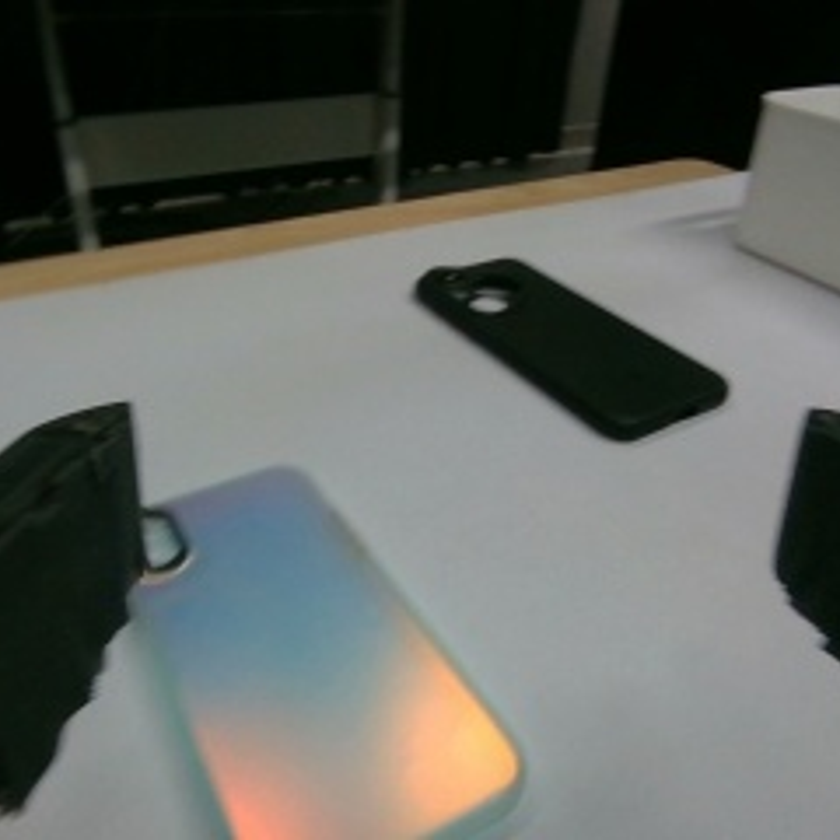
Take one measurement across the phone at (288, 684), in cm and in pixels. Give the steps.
True size ≈ 7.4 cm
Opposite edges: (187, 729), (420, 626)
Apparent size = √((420 - 187)² + (729 - 626)²) = 255 px
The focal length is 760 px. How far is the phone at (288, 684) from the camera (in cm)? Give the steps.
Distance = focal length · true size / apparent size = 760 · 7.4 / 255 = 22.1 cm
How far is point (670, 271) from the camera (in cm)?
47.1
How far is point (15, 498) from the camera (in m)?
0.072
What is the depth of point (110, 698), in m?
0.208
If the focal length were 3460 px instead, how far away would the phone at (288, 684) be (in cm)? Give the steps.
Distance = focal length · true size / apparent size = 3460 · 7.4 / 255 = 100.4 cm
